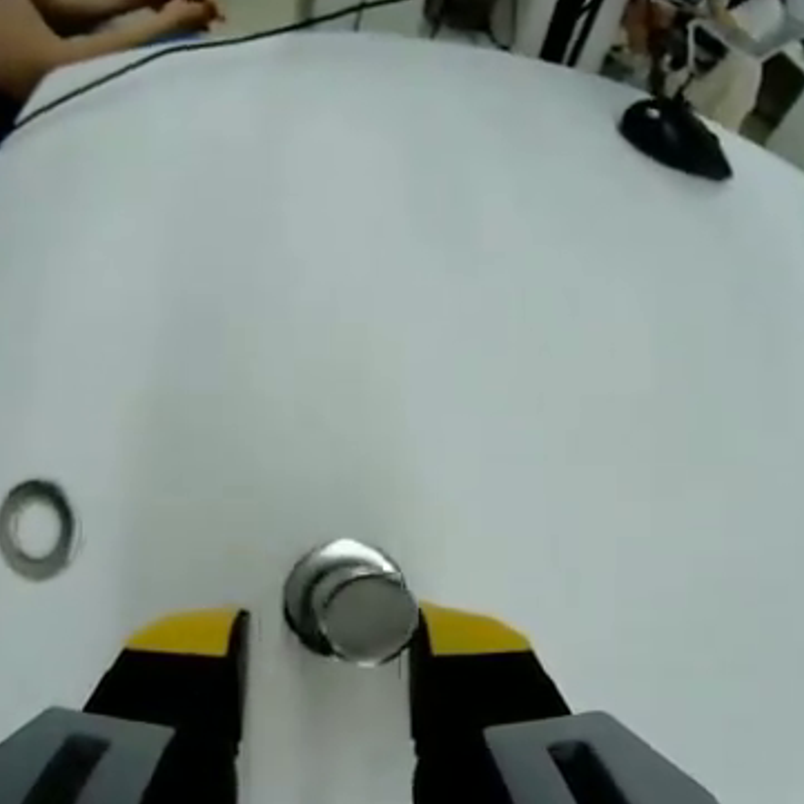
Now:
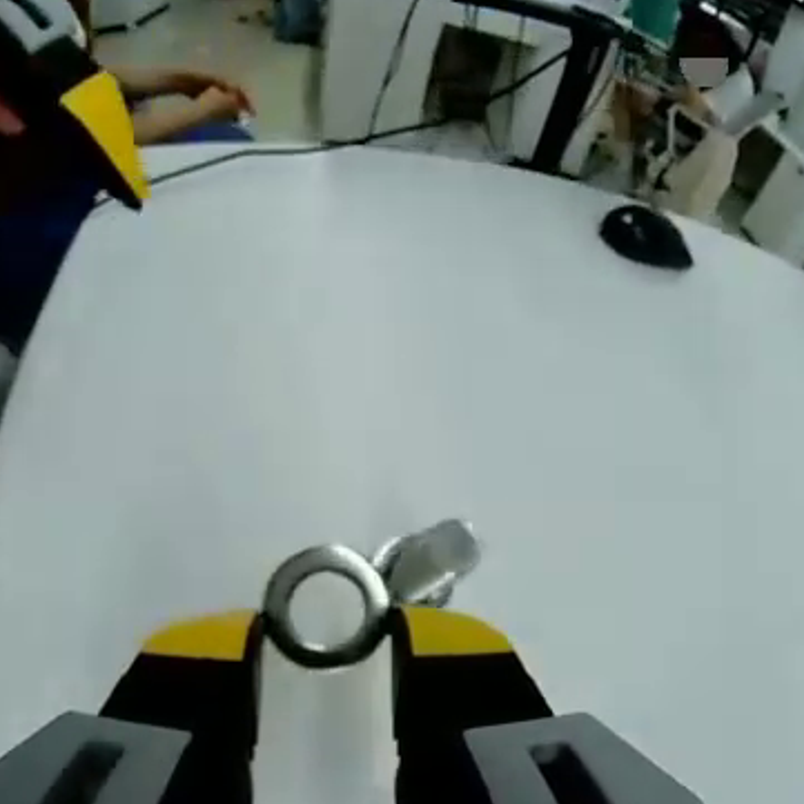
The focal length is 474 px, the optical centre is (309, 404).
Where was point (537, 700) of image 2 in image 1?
on the gripper
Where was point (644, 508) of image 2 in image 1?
[681, 493]
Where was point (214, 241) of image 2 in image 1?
[130, 156]
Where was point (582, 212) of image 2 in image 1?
[604, 107]
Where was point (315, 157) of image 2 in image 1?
[272, 42]
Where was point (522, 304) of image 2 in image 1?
[526, 210]
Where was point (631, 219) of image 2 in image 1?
[659, 114]
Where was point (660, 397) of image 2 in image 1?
[703, 340]
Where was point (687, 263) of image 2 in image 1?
[724, 174]
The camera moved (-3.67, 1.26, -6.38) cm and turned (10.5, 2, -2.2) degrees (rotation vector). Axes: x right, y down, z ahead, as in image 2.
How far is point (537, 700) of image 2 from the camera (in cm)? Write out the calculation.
Same point in image 1: it moves with the camera, so can't triangulate
Estimated depth ≈ 6.2 cm
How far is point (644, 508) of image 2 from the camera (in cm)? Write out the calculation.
Same point in image 1: (681, 493)
Lens distortion: too large to triangulate
Estimated depth ≈ 21.0 cm
